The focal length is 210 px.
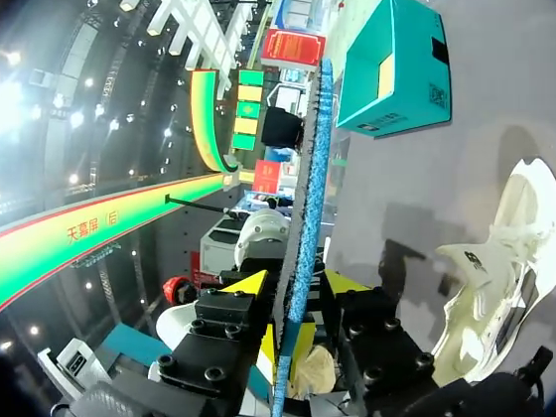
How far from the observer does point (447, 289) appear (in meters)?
0.244

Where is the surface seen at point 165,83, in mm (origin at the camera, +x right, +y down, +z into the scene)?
(-3722, -3874, 5180)

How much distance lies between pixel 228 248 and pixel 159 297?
4.498 m

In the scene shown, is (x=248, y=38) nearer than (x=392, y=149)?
No

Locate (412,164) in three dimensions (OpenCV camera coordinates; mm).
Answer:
(305, -98, 402)

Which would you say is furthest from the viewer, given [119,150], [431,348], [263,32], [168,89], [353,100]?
[263,32]

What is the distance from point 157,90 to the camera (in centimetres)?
500.4

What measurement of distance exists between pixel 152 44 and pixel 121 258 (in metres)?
6.448

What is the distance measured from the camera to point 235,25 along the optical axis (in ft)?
19.210

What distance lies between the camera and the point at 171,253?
7.249m

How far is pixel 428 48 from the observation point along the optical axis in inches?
9.17

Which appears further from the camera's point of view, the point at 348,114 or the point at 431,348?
the point at 348,114

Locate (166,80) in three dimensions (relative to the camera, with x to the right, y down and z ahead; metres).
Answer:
(-3.697, -3.971, 5.151)

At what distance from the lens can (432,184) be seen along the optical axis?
1.077ft

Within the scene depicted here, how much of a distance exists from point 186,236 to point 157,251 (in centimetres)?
135.1

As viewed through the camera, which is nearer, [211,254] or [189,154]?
[211,254]

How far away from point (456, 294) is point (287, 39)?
8298 mm

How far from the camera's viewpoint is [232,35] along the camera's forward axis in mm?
6114

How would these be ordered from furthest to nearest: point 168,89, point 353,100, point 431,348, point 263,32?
point 263,32 > point 168,89 > point 353,100 > point 431,348

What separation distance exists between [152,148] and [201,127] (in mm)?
2111

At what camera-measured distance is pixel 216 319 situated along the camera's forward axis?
0.075 metres

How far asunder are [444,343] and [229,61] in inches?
358.76

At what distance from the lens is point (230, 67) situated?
22.267 feet
